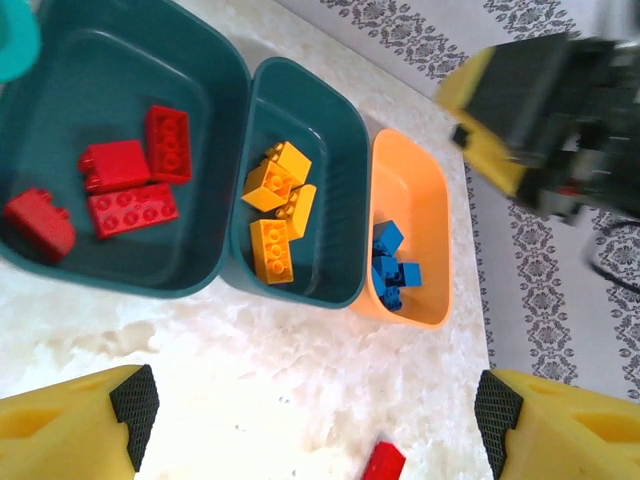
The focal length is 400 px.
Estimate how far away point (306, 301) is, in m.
0.353
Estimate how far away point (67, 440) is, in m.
0.062
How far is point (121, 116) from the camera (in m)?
0.342
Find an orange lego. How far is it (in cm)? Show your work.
Pixel: (270, 239)
Edges: (253, 254), (289, 249)
Span in pixels = sqrt((289 - 253)^2 + (254 - 249)^2) = 36 px
Physical span ≈ 3.8 cm
Depth = focal length * physical span / span in pixels = 400 * 3.8 / 36 = 42.2 cm
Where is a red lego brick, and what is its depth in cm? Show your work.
Pixel: (43, 224)
Edges: (26, 239), (58, 208)
Span in pixels = sqrt((58 - 26)^2 + (239 - 208)^2) = 45 px
Physical span ≈ 2.9 cm
Depth = focal length * physical span / span in pixels = 400 * 2.9 / 45 = 25.8 cm
